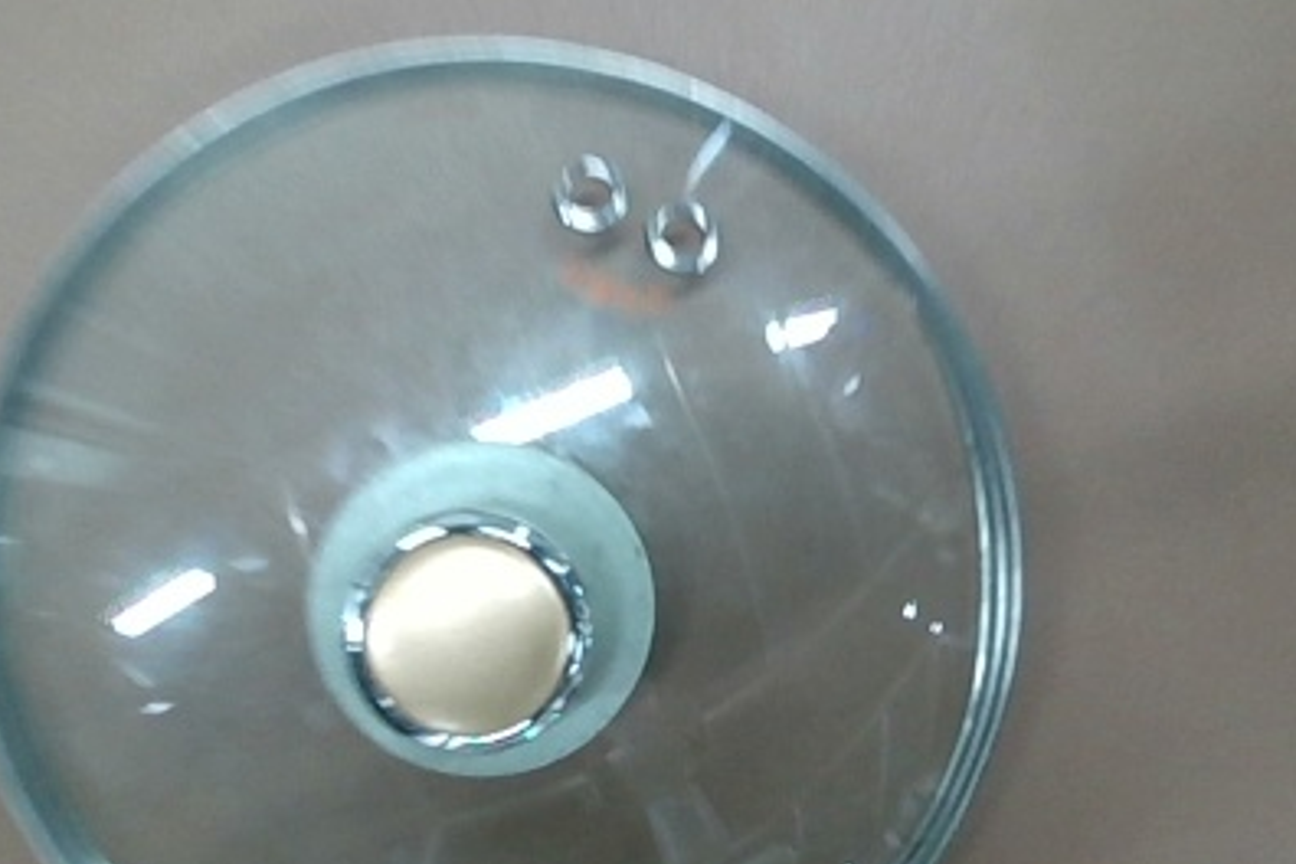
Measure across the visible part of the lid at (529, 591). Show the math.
Real span ≈ 24.1 cm
Edge pixels: (38, 307), (950, 835)
Apparent span = √((950 - 38)² + (835 - 307)²) = 1054 px
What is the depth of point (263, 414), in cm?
28.7
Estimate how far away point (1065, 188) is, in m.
0.285
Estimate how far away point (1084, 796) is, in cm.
29.5
